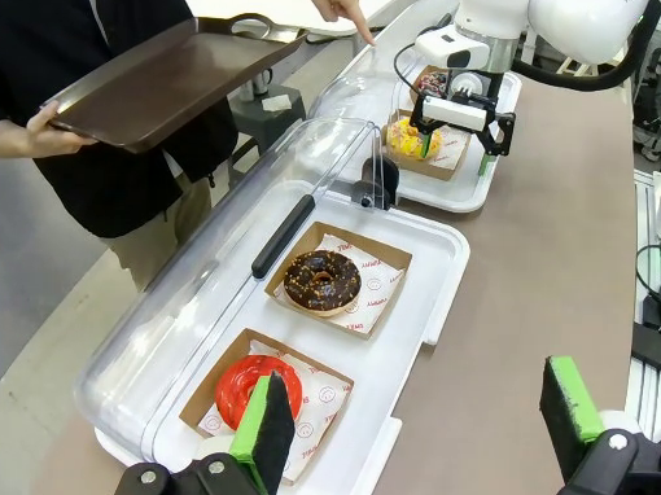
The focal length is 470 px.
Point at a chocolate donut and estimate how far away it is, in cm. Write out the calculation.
Pixel: (320, 279)
Opposite edges: (290, 265), (355, 298)
Apparent span = √((355 - 290)² + (298 - 265)²) = 73 px
Actual span ≈ 9.1 cm
Depth = focal length × actual span / apparent span = 470 × 9.1 / 73 = 58.6 cm
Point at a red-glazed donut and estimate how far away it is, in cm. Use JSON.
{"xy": [235, 389], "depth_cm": 46.0}
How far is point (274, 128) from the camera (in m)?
1.76
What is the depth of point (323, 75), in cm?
276.0
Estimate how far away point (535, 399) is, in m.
0.49
